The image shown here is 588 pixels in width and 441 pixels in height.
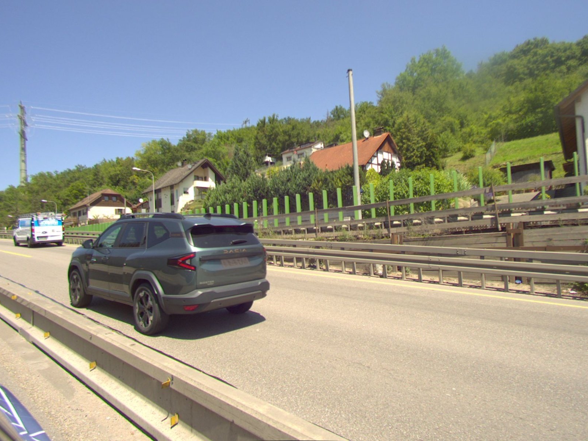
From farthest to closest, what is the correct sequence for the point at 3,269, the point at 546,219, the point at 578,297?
the point at 3,269 → the point at 546,219 → the point at 578,297

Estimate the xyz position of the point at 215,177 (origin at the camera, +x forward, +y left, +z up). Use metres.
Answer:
(69.87, 14.88, 8.00)

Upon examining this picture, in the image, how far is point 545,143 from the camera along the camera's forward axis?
40.5 m

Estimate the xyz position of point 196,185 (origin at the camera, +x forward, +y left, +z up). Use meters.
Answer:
(65.66, 17.41, 6.17)

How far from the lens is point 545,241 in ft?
27.3

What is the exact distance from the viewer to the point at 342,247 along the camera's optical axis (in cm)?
429

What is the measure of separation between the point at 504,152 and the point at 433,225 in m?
39.7

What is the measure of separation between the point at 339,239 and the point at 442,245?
6.39 meters

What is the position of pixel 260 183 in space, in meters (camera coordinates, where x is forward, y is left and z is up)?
(27.20, 2.48, 2.63)

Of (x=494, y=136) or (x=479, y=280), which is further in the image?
(x=494, y=136)

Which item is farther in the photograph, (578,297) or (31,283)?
(31,283)

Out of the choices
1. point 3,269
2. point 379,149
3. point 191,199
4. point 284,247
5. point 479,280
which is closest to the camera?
point 284,247

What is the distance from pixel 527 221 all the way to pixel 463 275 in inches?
78.4

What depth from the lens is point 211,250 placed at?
13.4ft

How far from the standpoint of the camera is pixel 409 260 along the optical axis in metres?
9.53

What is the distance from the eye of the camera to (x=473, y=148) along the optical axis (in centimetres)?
4545

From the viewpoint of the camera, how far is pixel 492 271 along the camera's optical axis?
8169 millimetres

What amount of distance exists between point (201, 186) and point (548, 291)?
6295cm

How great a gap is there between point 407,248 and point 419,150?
2356 cm

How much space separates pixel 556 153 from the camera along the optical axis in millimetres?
36640

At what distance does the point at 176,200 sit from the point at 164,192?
15.6ft

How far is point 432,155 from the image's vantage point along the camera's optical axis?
30.2 meters
